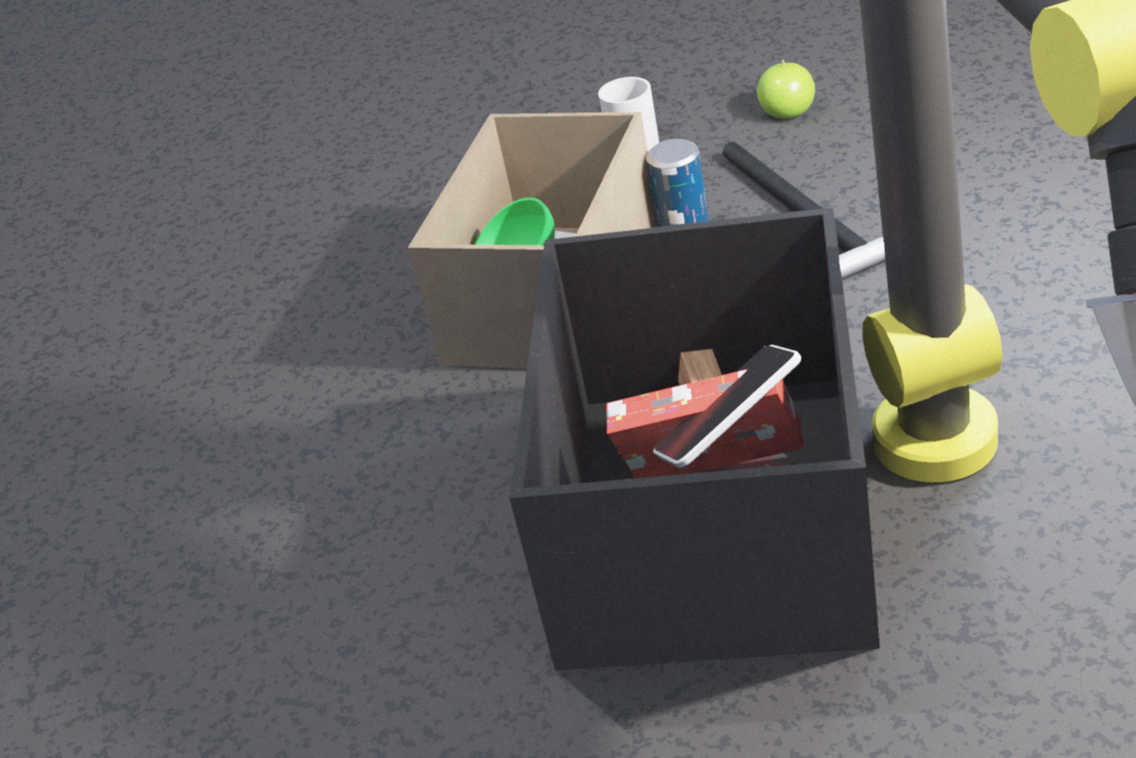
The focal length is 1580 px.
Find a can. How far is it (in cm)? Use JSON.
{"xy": [676, 183], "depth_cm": 194.6}
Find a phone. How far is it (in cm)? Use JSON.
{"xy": [727, 406], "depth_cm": 145.1}
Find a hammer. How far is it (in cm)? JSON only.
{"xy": [798, 201], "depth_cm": 199.9}
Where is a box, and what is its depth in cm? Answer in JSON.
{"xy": [682, 403], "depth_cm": 149.4}
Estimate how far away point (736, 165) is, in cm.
212.2
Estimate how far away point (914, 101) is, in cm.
137.7
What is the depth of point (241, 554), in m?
1.688
